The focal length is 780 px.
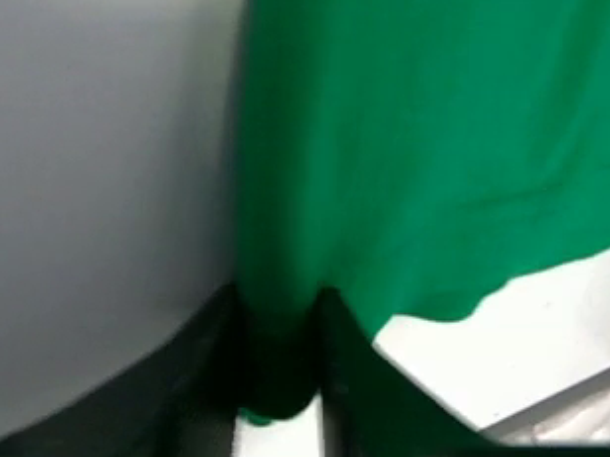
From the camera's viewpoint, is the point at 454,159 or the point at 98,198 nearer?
the point at 98,198

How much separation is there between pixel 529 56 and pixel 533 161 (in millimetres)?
32

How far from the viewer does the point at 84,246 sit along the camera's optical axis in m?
0.12

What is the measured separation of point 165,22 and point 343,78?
0.107ft

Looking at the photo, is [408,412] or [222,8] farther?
[222,8]

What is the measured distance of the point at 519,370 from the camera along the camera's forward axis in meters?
0.26

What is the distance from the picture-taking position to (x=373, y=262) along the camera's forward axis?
160mm

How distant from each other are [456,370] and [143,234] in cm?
13.6

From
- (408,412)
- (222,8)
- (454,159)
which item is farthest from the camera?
(454,159)

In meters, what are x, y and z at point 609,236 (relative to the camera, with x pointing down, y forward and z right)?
(0.002, 0.221, 0.087)

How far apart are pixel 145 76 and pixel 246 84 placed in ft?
0.06

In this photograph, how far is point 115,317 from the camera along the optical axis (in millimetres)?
134

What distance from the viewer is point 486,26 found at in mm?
140

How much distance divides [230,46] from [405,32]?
0.03 m

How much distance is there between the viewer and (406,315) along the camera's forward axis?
190mm

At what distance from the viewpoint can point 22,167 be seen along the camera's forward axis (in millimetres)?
105

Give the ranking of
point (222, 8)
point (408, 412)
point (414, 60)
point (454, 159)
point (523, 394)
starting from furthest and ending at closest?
point (523, 394), point (454, 159), point (414, 60), point (222, 8), point (408, 412)

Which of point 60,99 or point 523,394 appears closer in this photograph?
point 60,99

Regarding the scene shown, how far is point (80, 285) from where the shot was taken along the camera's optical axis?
0.12m

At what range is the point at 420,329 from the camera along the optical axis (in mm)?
205

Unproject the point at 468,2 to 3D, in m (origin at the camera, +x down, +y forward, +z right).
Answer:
(-0.039, 0.133, 0.028)

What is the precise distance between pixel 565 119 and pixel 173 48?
0.336 ft

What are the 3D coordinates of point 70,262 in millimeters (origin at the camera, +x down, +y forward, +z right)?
(5, 120, -36)
